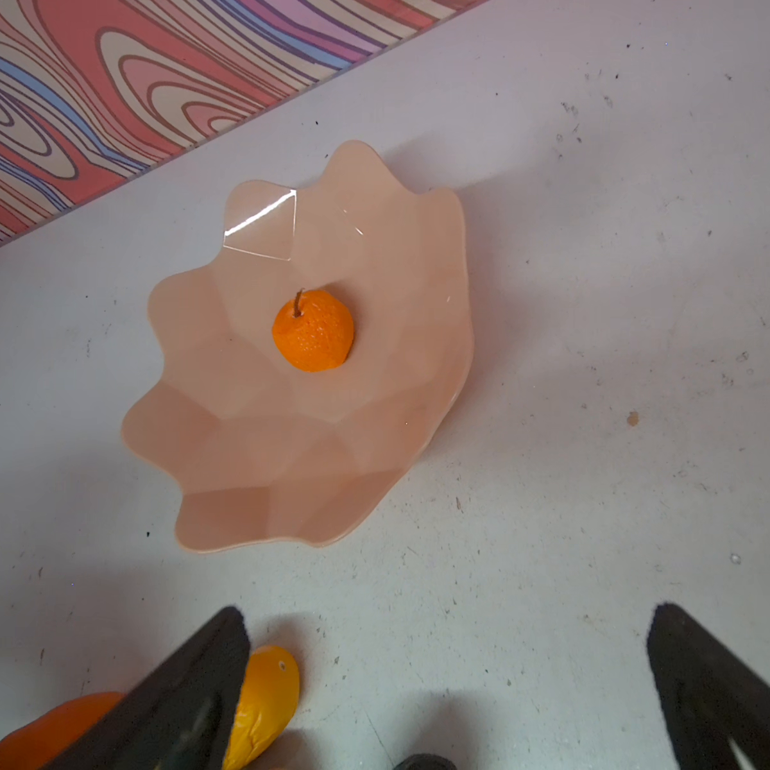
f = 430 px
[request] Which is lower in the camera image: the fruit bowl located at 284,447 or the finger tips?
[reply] In the camera image, the finger tips appear lower than the fruit bowl located at 284,447.
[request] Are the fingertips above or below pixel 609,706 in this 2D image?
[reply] In the 2D image, the fingertips are above pixel 609,706.
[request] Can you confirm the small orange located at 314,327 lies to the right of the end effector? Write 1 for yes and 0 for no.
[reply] 0
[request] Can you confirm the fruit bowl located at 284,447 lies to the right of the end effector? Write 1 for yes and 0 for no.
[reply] 0
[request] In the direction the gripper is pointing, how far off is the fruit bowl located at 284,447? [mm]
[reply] The fruit bowl located at 284,447: 191mm.
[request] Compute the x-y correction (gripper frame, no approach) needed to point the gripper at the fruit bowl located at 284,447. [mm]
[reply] It's 109mm to the left and 87mm down in the gripper's frame.
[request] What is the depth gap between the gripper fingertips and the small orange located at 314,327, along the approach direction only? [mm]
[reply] I'd say 214mm.
